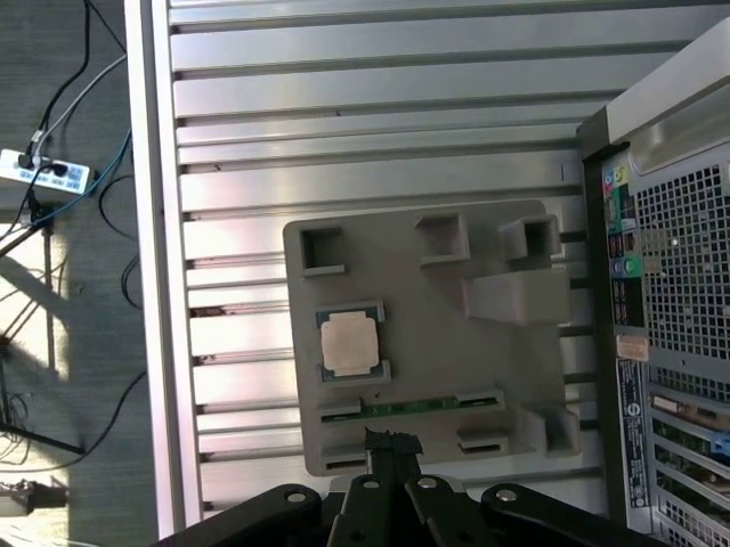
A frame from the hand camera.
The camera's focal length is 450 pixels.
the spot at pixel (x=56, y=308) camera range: 117.4 cm
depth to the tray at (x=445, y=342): 36.8 cm
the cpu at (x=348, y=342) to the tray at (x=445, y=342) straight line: 8.0 cm
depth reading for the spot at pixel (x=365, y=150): 37.7 cm
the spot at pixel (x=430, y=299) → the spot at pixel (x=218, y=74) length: 25.8 cm
